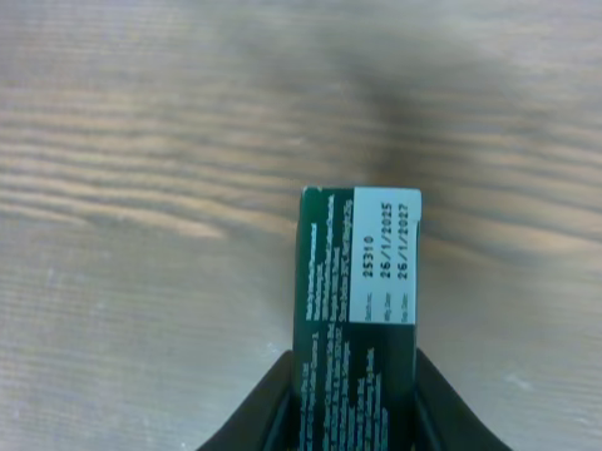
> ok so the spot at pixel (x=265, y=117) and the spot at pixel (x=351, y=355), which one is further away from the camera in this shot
The spot at pixel (x=265, y=117).
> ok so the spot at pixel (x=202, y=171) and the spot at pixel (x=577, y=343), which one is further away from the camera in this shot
The spot at pixel (x=202, y=171).
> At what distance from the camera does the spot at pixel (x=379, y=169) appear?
Roughly 212 mm.
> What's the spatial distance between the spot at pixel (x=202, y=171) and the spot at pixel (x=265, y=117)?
Roughly 46 mm.
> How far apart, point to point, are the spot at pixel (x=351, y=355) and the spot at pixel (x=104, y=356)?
Roughly 179 mm.
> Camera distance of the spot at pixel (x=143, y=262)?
Roughly 220 mm.
